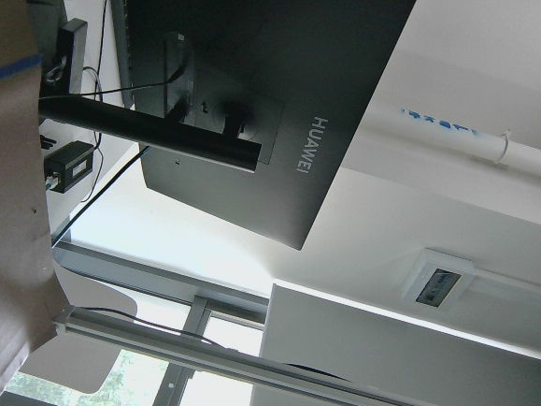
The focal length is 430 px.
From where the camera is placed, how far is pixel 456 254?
2.017 m

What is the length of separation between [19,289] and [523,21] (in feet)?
7.709

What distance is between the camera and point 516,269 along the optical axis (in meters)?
2.020

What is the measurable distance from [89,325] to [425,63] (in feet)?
6.917

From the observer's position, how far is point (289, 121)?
57.1 cm

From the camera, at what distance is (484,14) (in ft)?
6.718

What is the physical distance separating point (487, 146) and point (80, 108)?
195.4cm

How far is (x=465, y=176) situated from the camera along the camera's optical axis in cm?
202.8

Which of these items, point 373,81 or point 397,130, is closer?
point 373,81

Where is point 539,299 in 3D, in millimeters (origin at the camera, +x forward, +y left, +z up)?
(2099, -1328, -478)

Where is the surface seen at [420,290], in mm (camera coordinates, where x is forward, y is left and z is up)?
(2100, -737, -428)

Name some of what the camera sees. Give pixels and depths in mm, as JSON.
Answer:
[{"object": "monitor", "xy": [260, 106], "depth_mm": 568}]

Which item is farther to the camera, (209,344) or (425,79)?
(425,79)

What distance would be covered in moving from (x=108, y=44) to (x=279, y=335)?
1.585 m

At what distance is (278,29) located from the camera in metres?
0.486

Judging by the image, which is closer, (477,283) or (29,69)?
(29,69)

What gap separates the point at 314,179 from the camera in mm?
636

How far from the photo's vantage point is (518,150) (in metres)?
2.033
